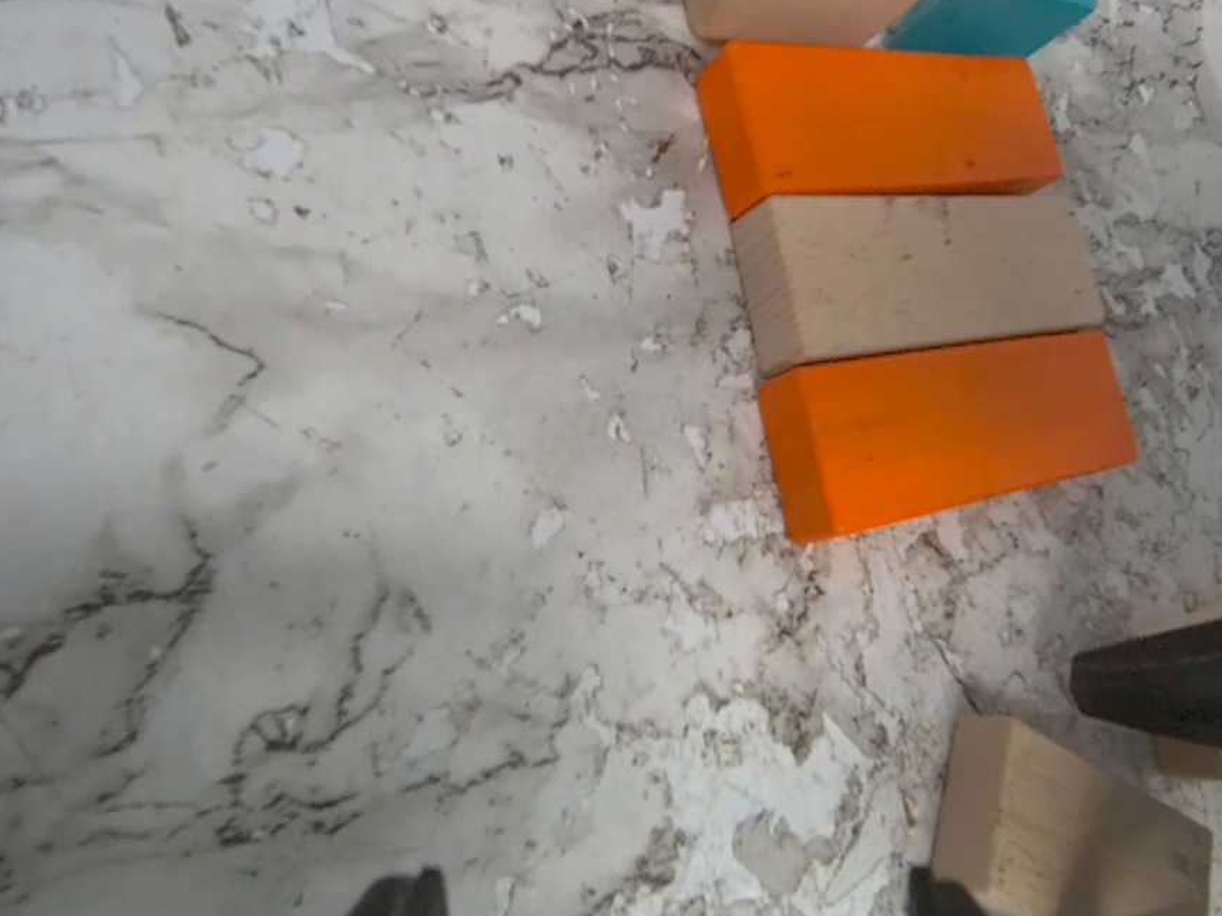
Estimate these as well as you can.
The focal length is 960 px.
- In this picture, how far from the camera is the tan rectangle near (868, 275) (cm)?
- 18.3 cm
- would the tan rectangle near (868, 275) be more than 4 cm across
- nope
